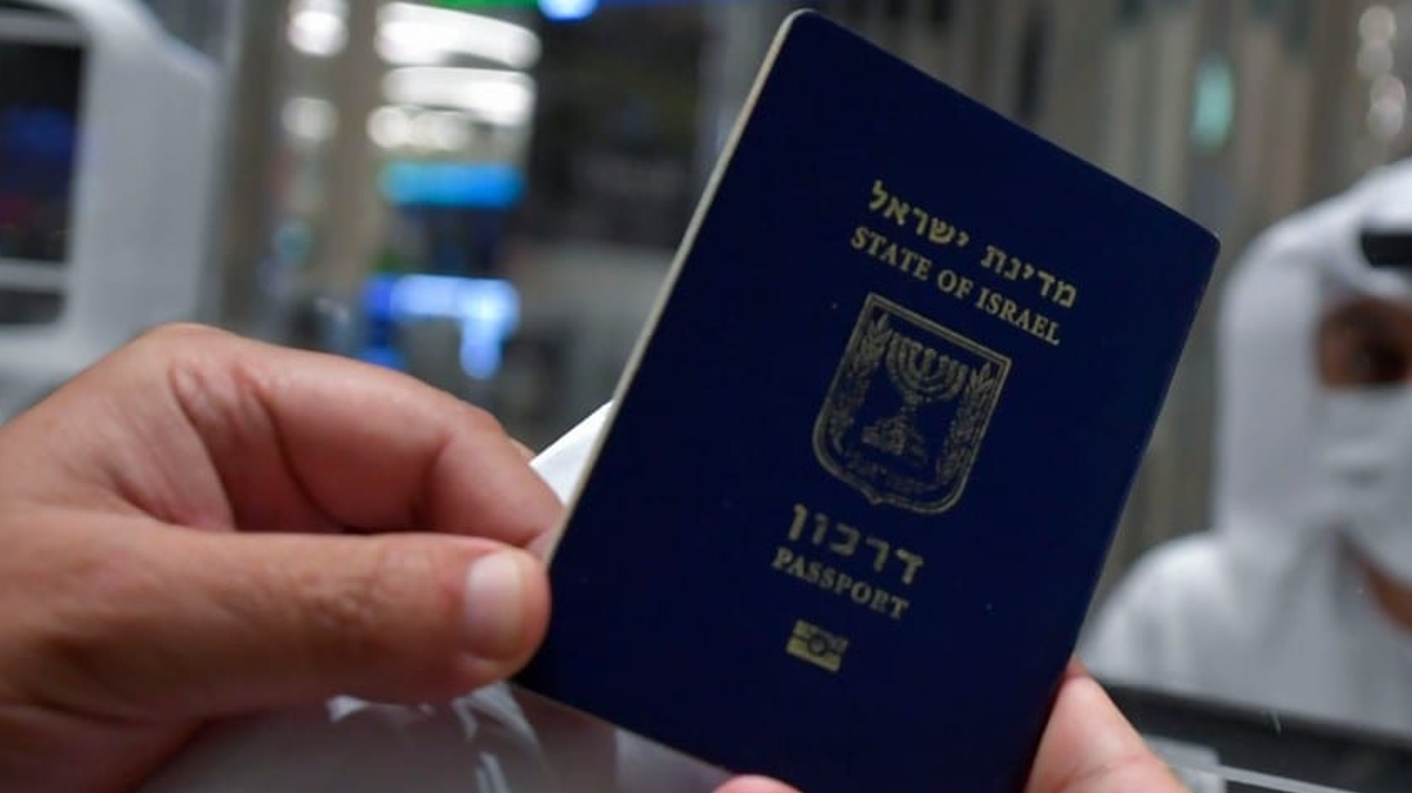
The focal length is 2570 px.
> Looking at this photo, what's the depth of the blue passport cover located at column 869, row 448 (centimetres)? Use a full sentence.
Along the camera's viewing axis, the blue passport cover located at column 869, row 448 is 45.5 cm out.
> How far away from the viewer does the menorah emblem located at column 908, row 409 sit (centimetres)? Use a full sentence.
Relative to the camera, the menorah emblem located at column 908, row 409 sits at a depth of 45.5 cm.
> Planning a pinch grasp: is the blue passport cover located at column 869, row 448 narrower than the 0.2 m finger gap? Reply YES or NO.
YES
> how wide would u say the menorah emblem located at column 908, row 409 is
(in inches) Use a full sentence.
From the image, the width of the menorah emblem located at column 908, row 409 is estimated at 1.1 in.
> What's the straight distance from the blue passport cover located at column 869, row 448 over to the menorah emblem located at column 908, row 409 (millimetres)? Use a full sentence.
Going straight from the blue passport cover located at column 869, row 448 to the menorah emblem located at column 908, row 409 covers 10 mm.
